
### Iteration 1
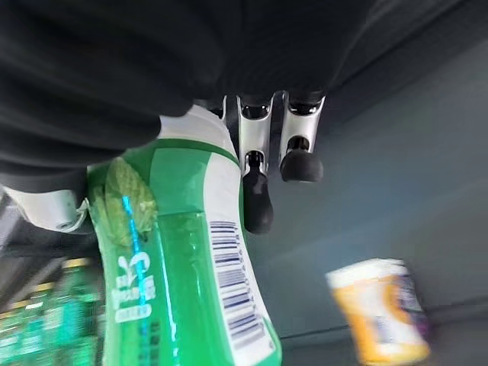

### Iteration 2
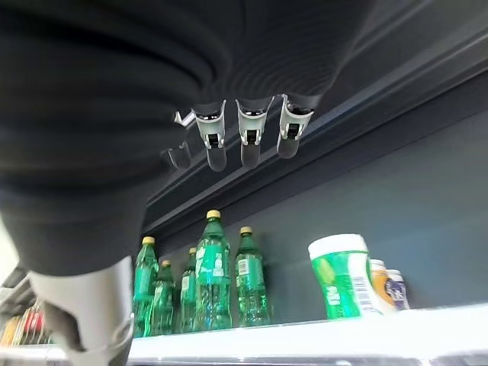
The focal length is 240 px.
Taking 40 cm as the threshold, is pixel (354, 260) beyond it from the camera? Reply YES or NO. NO
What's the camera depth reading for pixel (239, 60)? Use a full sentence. The z-distance from the camera to pixel (239, 60) is 7 cm.
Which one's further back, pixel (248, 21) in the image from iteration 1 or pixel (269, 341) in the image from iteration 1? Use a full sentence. Of pixel (248, 21) in the image from iteration 1 and pixel (269, 341) in the image from iteration 1, the one farther from the camera is pixel (269, 341) in the image from iteration 1.
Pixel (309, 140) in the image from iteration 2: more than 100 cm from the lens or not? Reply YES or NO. NO
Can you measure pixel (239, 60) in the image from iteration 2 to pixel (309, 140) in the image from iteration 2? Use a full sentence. The 3D distance between pixel (239, 60) in the image from iteration 2 and pixel (309, 140) in the image from iteration 2 comes to 52 cm.
